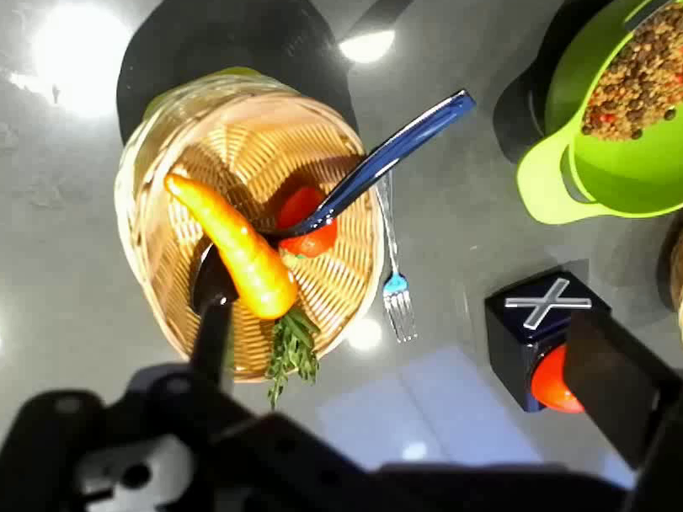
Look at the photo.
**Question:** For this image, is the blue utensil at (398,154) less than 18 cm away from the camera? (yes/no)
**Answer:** no

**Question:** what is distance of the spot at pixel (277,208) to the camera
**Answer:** 51.5 cm

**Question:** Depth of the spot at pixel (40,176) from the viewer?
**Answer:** 46.5 cm

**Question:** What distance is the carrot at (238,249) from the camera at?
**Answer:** 46.0 cm

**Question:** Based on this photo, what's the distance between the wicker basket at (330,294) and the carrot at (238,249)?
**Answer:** 10.8 cm

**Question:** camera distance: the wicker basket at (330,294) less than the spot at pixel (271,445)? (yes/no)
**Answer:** no

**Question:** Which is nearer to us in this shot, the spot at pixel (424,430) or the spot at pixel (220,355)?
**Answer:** the spot at pixel (220,355)

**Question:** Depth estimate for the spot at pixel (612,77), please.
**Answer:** 54.6 cm

